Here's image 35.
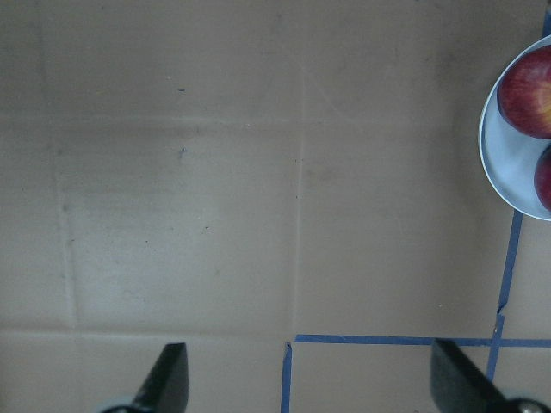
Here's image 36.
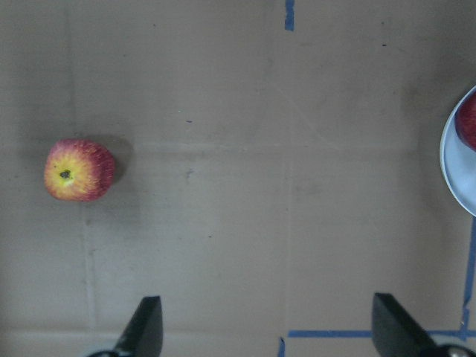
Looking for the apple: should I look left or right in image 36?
left
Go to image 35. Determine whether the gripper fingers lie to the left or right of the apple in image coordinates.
left
